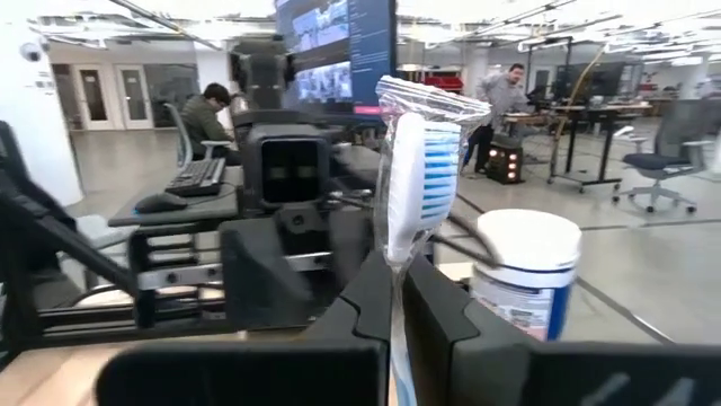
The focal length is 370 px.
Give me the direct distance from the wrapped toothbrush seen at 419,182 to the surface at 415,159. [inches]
0.2 in
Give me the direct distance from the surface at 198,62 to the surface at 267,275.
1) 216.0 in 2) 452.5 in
1)
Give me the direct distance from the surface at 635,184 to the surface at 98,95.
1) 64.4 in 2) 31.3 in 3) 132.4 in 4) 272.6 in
4)
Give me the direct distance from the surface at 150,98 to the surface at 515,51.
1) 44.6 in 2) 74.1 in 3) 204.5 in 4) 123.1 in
3)
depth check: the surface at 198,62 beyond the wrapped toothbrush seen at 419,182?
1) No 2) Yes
2)
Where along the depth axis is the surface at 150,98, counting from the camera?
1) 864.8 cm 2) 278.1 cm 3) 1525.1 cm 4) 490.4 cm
4)
